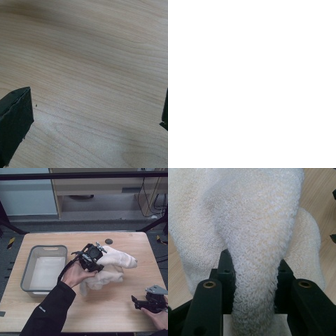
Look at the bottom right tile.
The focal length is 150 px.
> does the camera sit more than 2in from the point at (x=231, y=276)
Yes
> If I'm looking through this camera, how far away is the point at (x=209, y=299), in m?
Roughly 0.060m
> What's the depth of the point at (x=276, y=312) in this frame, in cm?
Roughly 8.3cm
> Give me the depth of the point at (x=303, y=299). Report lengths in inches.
Roughly 2.6in
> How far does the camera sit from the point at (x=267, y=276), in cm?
Roughly 7.6cm
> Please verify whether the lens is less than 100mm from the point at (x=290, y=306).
Yes
